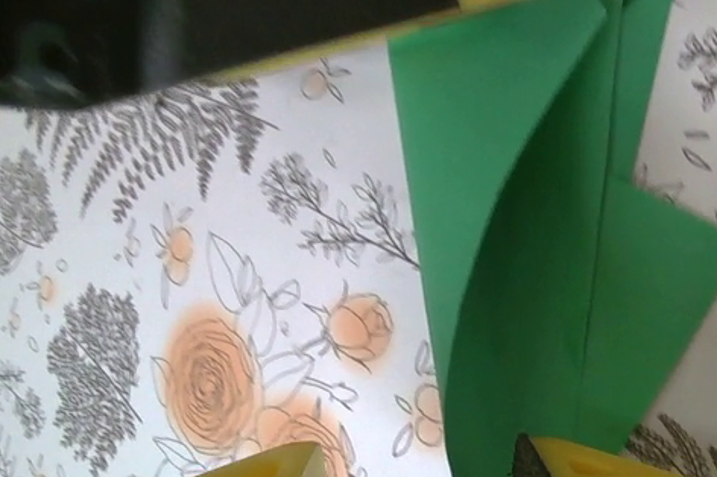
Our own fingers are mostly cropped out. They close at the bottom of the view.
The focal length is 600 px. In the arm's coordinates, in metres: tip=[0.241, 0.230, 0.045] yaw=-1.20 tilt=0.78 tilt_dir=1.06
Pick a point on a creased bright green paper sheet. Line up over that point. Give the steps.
Creased bright green paper sheet: at (544, 254)
Spot straight below the gripper: (493, 436)
Offset right in the image ≈ 0.012 m
Offset up in the image ≈ 0.035 m
Image right, in the arm's axes = (cos(yaw), sin(yaw)) = (cos(-1.20), sin(-1.20)) = (0.362, -0.932)
Image up, in the arm's axes = (-sin(yaw), cos(yaw)) = (0.932, 0.362)
Move = offset right × image right + offset up × image up = 0.012 × (0.362, -0.932) + 0.035 × (0.932, 0.362) = (0.037, 0.001) m
Goal = tip + move = (0.241, 0.230) + (0.037, 0.001) = (0.278, 0.231) m
Distance to move = √(0.037² + 0.001²) = 0.037 m
Lined up before the move (within 0.02 m)? 0.037 ≥ 0.02, so no
